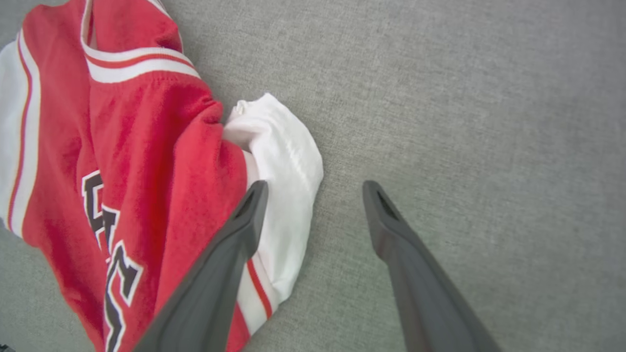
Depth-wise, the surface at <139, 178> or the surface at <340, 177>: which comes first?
Looks like the surface at <139, 178>.
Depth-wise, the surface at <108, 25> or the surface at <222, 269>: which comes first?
Looks like the surface at <222, 269>.
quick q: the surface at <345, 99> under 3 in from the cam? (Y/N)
N
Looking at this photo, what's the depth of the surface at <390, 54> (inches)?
Roughly 5.8 in from the viewpoint.
